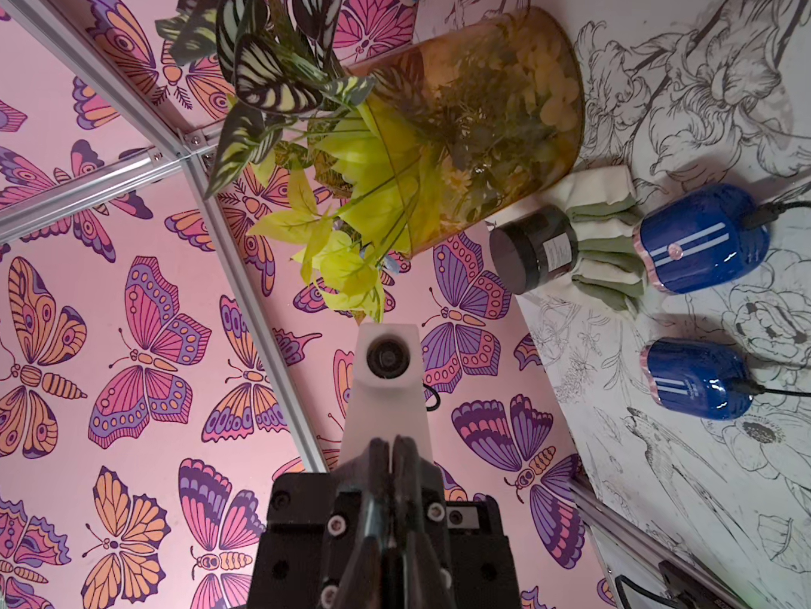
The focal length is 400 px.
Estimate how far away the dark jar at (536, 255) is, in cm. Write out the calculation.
True size ≈ 6.4 cm
Opposite edges: (521, 217), (547, 281)
Size in the image = √((547 - 521)² + (281 - 217)²) = 69 px
Distance = focal length × true size / size in the image = 400 × 6.4 / 69 = 37.1 cm
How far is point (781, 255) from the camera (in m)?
0.23
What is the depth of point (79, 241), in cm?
66.2
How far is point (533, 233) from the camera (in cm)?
38.6
